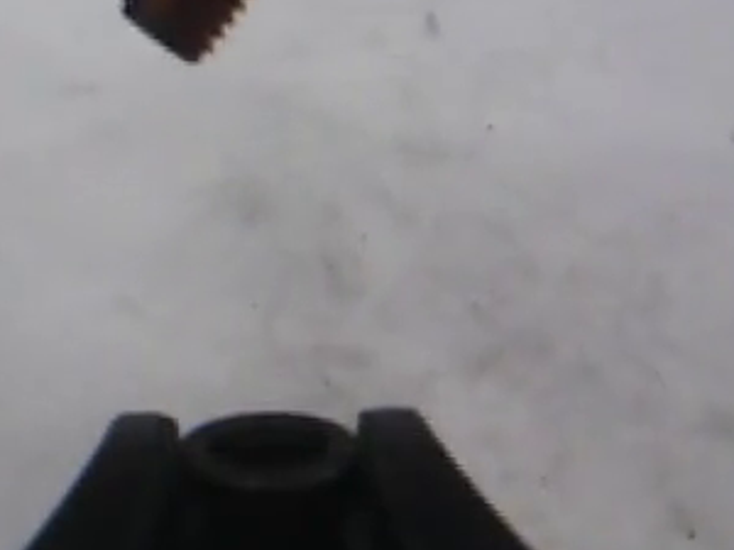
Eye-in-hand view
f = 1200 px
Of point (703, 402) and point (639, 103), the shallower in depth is point (703, 402).
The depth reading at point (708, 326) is 34 cm.
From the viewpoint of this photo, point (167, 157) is 36 cm away.
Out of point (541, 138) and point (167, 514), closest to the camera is point (167, 514).
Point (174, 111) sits 37 cm from the camera.
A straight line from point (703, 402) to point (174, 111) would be 18 cm long.
